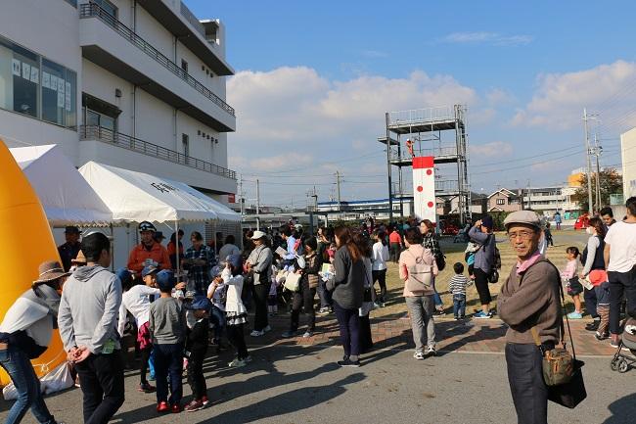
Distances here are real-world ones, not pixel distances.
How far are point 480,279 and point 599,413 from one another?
439cm

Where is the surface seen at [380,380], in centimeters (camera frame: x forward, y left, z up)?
(559, -76, -205)

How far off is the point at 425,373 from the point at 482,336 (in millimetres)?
2242

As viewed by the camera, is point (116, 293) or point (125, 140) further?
point (125, 140)

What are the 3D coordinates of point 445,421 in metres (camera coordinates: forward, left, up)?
(4.33, -1.20, -1.97)

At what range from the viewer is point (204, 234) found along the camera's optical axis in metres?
26.9

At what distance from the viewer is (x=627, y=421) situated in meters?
4.19

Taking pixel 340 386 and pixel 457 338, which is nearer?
pixel 340 386

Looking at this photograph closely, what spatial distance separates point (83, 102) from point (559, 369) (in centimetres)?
1810

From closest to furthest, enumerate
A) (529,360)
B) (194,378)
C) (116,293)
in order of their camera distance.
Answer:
(529,360)
(116,293)
(194,378)

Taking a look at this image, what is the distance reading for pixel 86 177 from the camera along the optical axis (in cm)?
917

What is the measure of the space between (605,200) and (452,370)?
6089 cm

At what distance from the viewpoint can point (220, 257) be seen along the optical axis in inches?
400

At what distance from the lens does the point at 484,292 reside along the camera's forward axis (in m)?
8.82

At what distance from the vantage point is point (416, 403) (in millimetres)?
4797

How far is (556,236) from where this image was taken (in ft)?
113

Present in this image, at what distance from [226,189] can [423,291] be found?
2398cm

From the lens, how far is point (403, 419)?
4402 millimetres

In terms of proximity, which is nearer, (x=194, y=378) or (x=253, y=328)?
(x=194, y=378)

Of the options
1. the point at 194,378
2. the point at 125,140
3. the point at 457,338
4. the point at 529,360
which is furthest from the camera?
the point at 125,140

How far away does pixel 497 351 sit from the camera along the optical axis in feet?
22.0

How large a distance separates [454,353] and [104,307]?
4953 mm

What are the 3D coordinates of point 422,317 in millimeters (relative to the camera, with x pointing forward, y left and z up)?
(6500, -1474, -1495)
